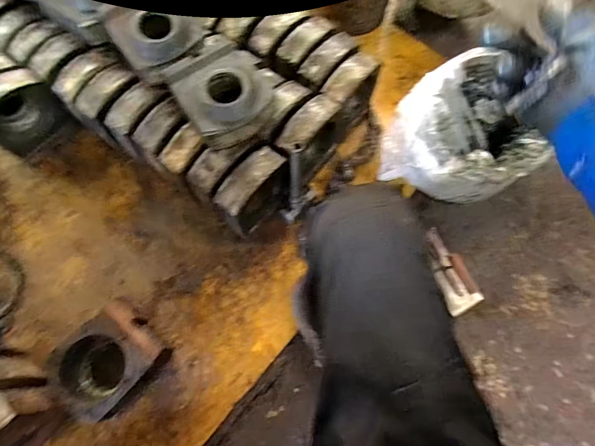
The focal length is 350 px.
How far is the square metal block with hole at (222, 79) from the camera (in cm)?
70.3
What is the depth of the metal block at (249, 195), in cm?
78.0
